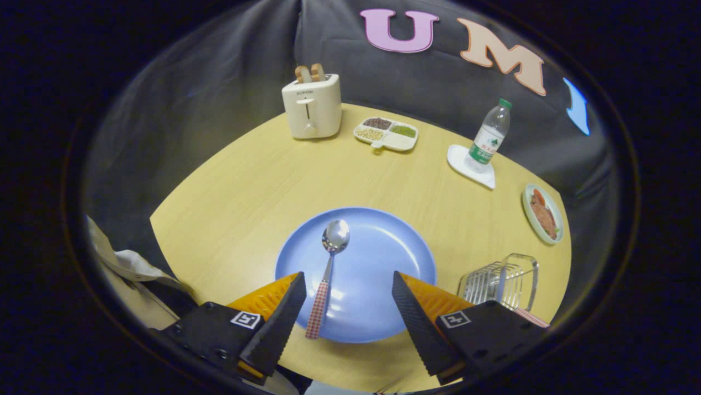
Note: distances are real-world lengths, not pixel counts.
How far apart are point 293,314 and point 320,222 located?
169mm

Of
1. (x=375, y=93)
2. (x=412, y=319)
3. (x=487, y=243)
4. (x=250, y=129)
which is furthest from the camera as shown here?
(x=250, y=129)

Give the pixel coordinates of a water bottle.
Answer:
[488,137]

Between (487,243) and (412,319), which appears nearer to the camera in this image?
(412,319)

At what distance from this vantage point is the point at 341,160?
1.262ft

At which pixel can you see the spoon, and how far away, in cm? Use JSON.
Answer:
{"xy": [330, 264], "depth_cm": 22.4}

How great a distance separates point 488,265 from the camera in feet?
0.556

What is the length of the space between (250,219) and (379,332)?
286mm

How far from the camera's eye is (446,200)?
0.310 m

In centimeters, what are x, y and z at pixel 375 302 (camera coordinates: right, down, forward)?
(3.1, 15.4, 19.4)

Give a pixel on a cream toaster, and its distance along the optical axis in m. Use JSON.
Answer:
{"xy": [311, 106], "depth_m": 0.352}

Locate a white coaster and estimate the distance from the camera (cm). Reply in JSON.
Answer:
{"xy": [461, 168], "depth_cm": 36.6}

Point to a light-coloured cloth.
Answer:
[127,264]

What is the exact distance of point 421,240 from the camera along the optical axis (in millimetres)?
230

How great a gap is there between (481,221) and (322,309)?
31.8cm

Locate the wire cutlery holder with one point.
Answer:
(500, 280)

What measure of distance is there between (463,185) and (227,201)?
49.9 centimetres

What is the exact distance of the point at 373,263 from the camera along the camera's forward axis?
9.07 inches

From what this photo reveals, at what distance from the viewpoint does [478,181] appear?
339 mm

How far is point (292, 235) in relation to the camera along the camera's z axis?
234 millimetres

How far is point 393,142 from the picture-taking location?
407mm

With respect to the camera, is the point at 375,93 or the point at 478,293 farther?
the point at 375,93

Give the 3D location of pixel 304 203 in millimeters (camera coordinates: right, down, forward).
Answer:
(-79, 12, 308)
